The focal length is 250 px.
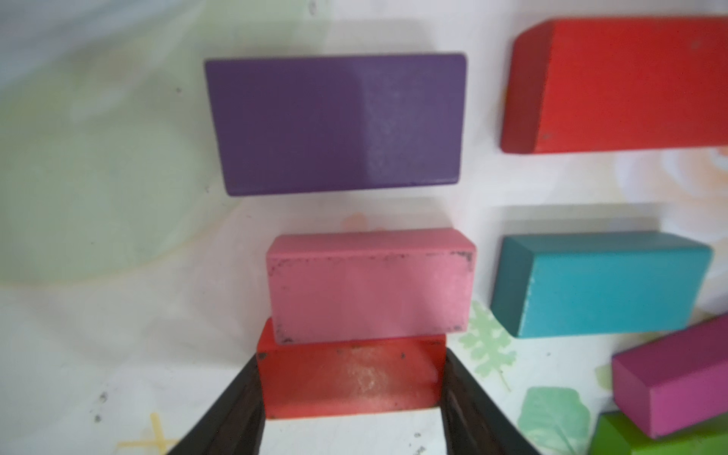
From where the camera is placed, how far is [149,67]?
6.8cm

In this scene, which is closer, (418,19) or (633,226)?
(418,19)

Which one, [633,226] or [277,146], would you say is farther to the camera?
[633,226]

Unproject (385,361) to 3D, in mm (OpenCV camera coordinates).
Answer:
(10, 42, 81)

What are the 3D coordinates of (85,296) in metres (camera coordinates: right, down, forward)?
(-0.090, 0.024, 0.085)

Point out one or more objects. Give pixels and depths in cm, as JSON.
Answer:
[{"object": "pink block", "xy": [369, 283], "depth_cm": 7.3}, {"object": "red block", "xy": [350, 378], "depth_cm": 8.2}]

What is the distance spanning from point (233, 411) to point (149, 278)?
0.163 feet

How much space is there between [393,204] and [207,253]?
6.2cm

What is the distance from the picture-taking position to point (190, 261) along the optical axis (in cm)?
8.4

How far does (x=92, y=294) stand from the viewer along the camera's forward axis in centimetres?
8.5

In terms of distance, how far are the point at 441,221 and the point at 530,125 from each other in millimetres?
34

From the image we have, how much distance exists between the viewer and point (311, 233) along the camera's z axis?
8.4 cm

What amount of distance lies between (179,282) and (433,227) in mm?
87

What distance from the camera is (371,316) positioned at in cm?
7.6

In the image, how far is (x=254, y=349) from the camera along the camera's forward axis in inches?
3.76

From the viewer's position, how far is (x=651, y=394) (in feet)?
0.32

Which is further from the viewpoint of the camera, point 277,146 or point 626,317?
point 626,317

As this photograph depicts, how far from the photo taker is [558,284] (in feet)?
0.26
